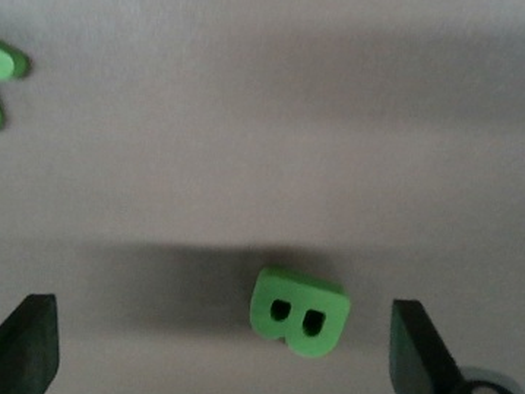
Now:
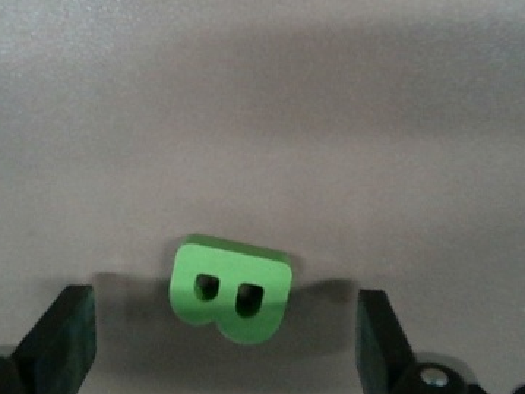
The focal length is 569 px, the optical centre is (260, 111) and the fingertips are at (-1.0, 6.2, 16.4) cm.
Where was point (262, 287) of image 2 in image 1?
[324, 314]
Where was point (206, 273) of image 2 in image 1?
[281, 299]
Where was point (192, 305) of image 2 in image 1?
[267, 323]
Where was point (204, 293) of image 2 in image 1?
[277, 315]
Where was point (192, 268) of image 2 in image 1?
[269, 295]
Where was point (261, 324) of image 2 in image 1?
[321, 342]
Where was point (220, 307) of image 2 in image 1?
[289, 327]
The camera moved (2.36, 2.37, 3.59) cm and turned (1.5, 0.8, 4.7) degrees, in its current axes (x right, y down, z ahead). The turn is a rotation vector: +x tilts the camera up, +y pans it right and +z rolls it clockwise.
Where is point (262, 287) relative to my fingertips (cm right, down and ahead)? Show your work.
Match in image 1: (324, 314)
Lens distortion: small
Corrected for the turn = (324, 314) rotated by (-1.5, -0.8, -4.7) degrees = (334, 325)
Disparity in x = 334 - 262 = 72 px
Pixels from centre = 334 - 260 = 74 px
Depth = (focal length × move right - pixels from centre × move ahead) / disparity = (569 × 2.36 - 74 × 3.59) / 72 = (1342.84 - 265.66) / 72 = 1077.18 / 72 = 15.0 cm
Right of the camera = (x - centre x) × depth / focal length = (262 - 260) × 15.0 / 569 = 0.1 cm
Down from the camera = (y - centre y) × depth / focal length = (287 - 111) × 15.0 / 569 = 4.6 cm
Offset = (right, down, depth) - fingertips = (0.1, 4.6, 15.0) - (-1.0, 6.2, 16.4) = (1.1, -1.6, -1.4) cm
Between the fingers? maybe
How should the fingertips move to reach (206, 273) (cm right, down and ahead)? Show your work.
Match in image 1: (281, 299)
Lens distortion: small
Corrected for the turn = (281, 299) rotated by (-1.5, -0.8, -4.7) degrees = (289, 313)
Disparity in x = 289 - 206 = 83 px
Pixels from centre = 289 - 260 = 29 px
Depth = (focal length × move right - pixels from centre × move ahead) / disparity = (569 × 2.36 - 29 × 3.59) / 83 = (1342.84 - 104.11) / 83 = 1238.73 / 83 = 14.9 cm
Right of the camera = (x - centre x) × depth / focal length = (206 - 260) × 14.9 / 569 = -1.4 cm
Down from the camera = (y - centre y) × depth / focal length = (273 - 111) × 14.9 / 569 = 4.2 cm
Offset = (right, down, depth) - fingertips = (-1.4, 4.2, 14.9) - (-1.0, 6.2, 16.4) = (-0.4, -2.0, -1.5) cm
Between the fingers? no
